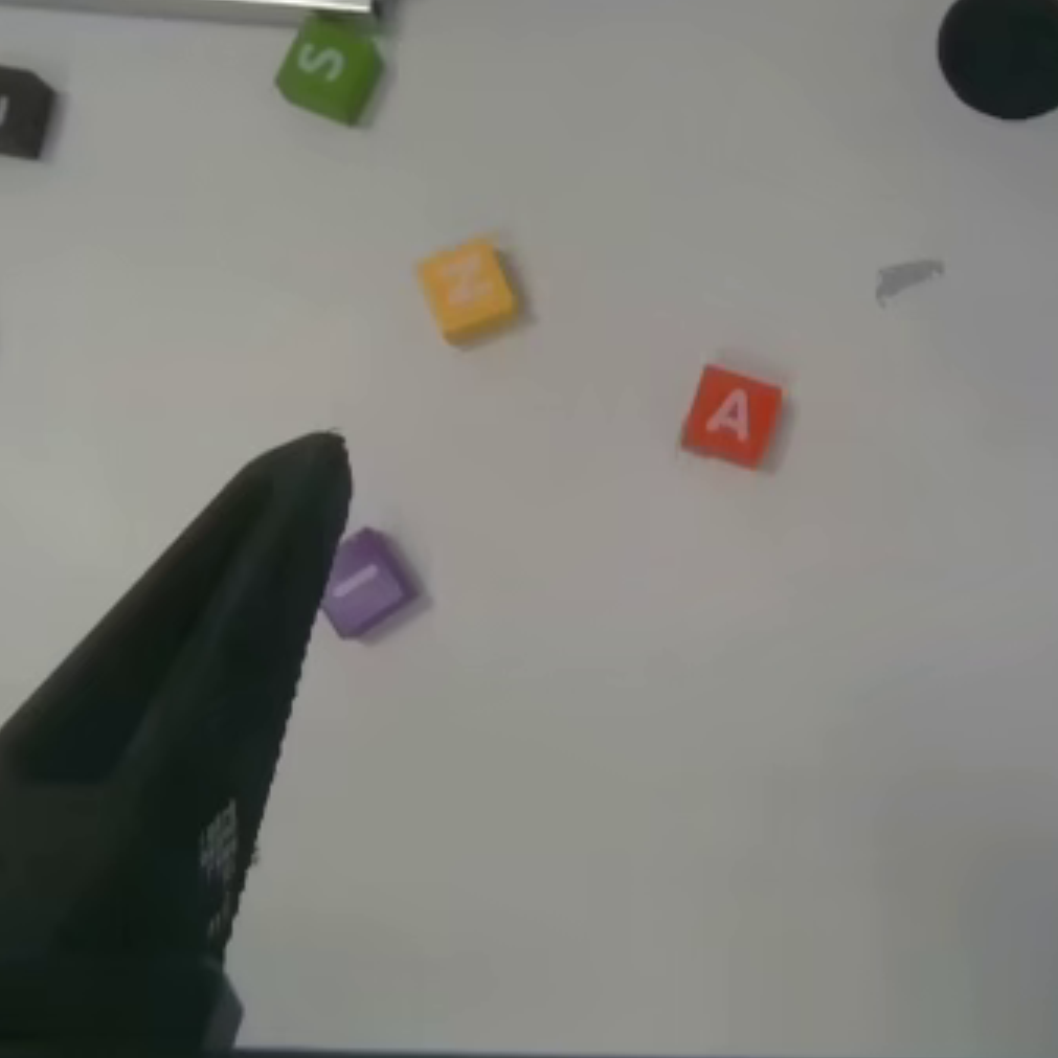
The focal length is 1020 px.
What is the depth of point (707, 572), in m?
0.378
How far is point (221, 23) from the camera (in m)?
0.401
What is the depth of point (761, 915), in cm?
36.3
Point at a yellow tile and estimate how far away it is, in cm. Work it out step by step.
Location: (466, 284)
Edges: (451, 248), (484, 330)
Apparent span = sqrt((484 - 451)^2 + (330 - 248)^2) = 88 px
Physical span: about 3.3 cm
Depth = focal length * physical span / apparent span = 1020 * 3.3 / 88 = 38.2 cm
